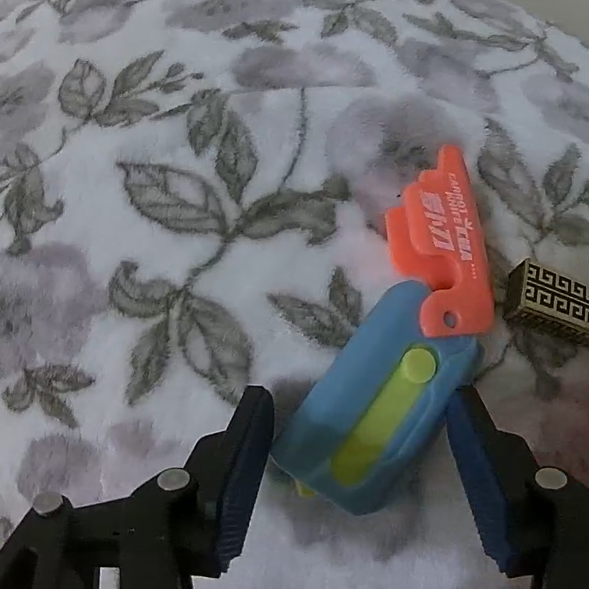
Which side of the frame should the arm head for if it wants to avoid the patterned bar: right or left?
left
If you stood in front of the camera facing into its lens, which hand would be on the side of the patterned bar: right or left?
left
